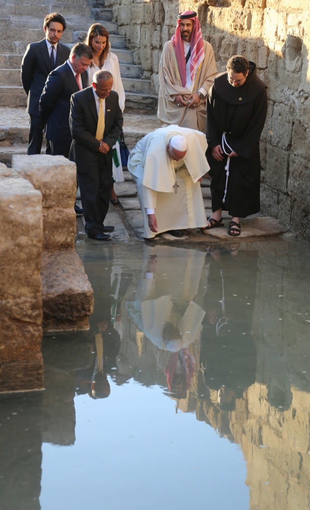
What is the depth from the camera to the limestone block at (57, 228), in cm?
435.2
